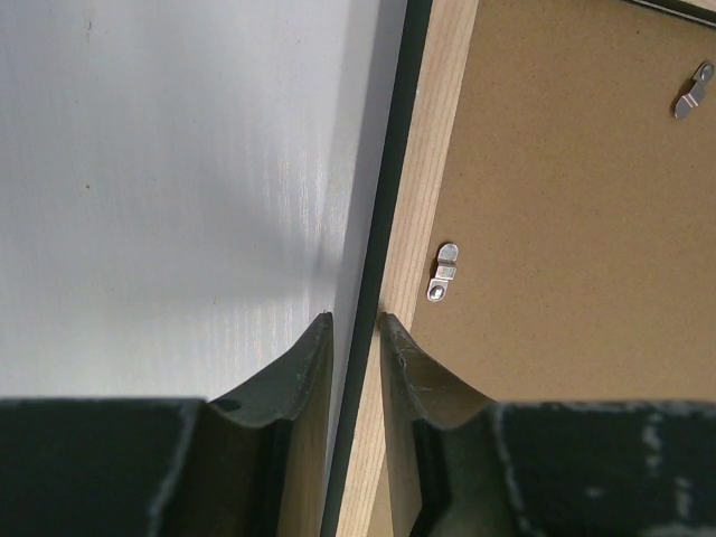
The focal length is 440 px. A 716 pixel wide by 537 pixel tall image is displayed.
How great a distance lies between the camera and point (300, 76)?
0.126 m

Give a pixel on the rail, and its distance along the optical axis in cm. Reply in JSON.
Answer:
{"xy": [424, 214], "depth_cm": 13.9}

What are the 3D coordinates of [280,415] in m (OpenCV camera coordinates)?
(-0.013, 0.023, 0.069)

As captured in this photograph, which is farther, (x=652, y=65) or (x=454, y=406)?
(x=652, y=65)

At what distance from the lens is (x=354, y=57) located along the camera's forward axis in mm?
127

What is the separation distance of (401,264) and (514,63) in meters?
0.071

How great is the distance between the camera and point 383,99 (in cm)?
13.4

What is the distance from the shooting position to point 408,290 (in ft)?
0.487

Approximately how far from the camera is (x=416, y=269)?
146 millimetres

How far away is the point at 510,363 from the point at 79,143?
171 millimetres

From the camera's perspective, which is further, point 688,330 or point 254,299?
point 688,330

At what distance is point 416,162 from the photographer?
0.132 meters

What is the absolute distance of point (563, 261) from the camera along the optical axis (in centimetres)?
16.9

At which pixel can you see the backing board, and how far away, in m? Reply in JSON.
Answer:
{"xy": [571, 224], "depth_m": 0.163}

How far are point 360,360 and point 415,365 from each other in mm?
64

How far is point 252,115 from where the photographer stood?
0.415 ft

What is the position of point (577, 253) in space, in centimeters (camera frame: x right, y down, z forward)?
(8.4, -0.7, 17.0)

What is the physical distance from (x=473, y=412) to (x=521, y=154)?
103 mm

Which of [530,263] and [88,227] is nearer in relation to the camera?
[88,227]
